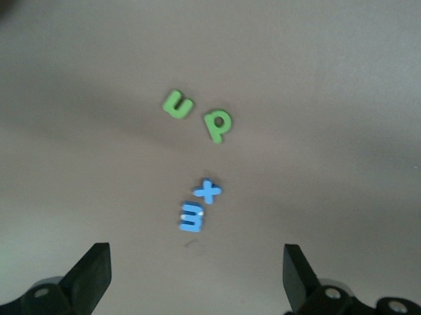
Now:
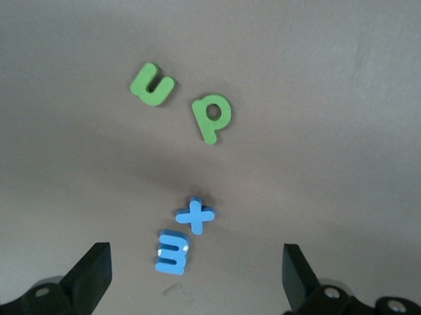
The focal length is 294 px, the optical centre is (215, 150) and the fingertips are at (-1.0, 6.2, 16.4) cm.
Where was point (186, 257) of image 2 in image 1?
[201, 219]
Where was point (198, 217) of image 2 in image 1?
[209, 192]
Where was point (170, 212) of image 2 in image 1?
[189, 188]
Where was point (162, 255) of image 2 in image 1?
[184, 218]
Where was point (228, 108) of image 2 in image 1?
[229, 119]
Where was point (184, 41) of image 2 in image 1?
[198, 75]
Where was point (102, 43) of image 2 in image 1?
[143, 77]
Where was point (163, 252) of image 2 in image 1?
[185, 216]
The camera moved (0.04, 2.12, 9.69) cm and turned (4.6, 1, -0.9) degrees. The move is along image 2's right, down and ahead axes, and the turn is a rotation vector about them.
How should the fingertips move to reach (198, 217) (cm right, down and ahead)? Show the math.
Same point in image 1: (209, 192)
Lens distortion: small
With the camera's turn undone = (209, 192) rotated by (-4.6, -1, 0.9) degrees = (203, 216)
Disparity in x = 203 - 198 = 5 px, too small to triangulate
Estimated depth ~ 22.2 cm
Right of the camera = (x - centre x) * depth / focal length = (198 - 215) * 22.2 / 294 = -1.3 cm
Down from the camera = (y - centre y) * depth / focal length = (217 - 150) * 22.2 / 294 = 5.1 cm
Offset = (right, down, depth) - fingertips = (-1.3, 5.1, 22.2) - (-1.0, 6.2, 16.4) = (-0.3, -1.1, 5.8) cm
Would the fingertips close on that exact spot? no
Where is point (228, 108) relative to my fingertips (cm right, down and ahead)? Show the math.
Same point in image 1: (229, 119)
Lens distortion: small
With the camera's turn undone = (229, 119) rotated by (-4.6, -1, 0.9) degrees = (224, 143)
Disparity in y = 143 - 108 = 35 px
Pixels from centre = 143 - 150 = -7 px
Depth = (focal length * move down - pixels from centre * move ahead) / disparity = (294 * 2.12 - (-7) * 9.69) / 35 = (623.28 - (-67.83)) / 35 = 691.11 / 35 = 19.7 cm
Right of the camera = (x - centre x) * depth / focal length = (228 - 215) * 19.7 / 294 = 0.9 cm
Down from the camera = (y - centre y) * depth / focal length = (108 - 150) * 19.7 / 294 = -2.8 cm
Offset = (right, down, depth) - fingertips = (0.9, -2.8, 19.7) - (-1.0, 6.2, 16.4) = (1.9, -9.0, 3.3) cm
Would the fingertips close on that exact spot? no
